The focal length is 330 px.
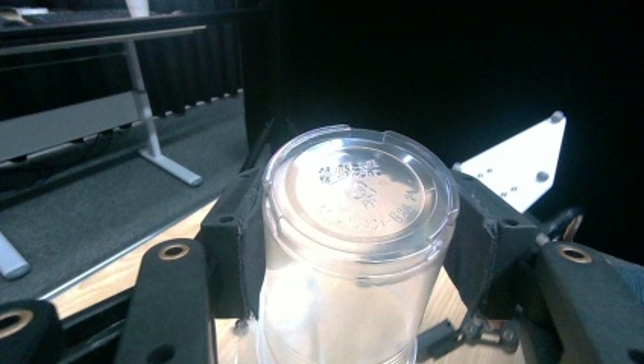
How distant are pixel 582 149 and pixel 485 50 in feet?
1.086

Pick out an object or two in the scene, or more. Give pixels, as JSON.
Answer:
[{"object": "single clear plastic cup", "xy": [353, 251]}]

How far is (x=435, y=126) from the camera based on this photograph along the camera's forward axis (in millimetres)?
1025

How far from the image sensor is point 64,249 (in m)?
1.234

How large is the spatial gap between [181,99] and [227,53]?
50.5 centimetres

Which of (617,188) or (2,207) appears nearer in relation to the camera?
(617,188)

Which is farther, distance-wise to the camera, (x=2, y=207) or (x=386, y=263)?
(x=2, y=207)

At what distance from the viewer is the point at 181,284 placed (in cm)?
6.1

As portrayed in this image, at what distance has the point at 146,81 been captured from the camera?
6.823 ft

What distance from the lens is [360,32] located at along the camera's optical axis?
3.644ft

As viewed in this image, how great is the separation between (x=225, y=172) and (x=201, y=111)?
0.908 meters

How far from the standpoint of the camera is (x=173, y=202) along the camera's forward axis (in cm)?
151.0

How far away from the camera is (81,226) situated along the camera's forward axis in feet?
4.403

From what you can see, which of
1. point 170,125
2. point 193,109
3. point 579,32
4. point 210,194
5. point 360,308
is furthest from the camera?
point 193,109

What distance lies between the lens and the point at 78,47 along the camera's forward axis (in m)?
1.408

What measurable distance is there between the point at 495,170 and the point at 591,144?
72.8 cm

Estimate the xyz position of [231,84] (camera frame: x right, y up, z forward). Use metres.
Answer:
(-0.735, 0.801, 2.673)

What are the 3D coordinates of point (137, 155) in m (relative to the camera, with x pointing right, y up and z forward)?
(-1.039, 0.153, 1.846)
